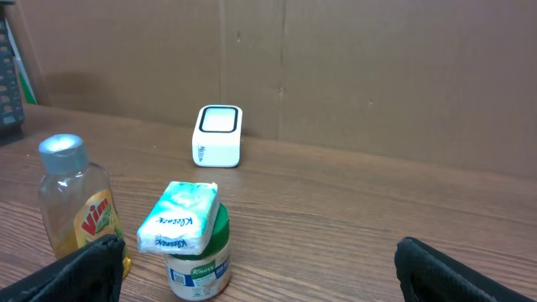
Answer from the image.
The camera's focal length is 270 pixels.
**If the Kleenex pack were slid sideways to the farther side edge of the photo, which edge would it reach, left or right?**
Right

**If this image were spun half a turn, would the gripper appear right of the bottle at (79, 212)?**
No

**Explaining to a person looking back at the camera: is the bottle at (79, 212) on their right or left relative to the jar?**
Right

**Nudging the Kleenex pack so it sits further from the image's vertical centre line means moving it which way, left or right?**
Left

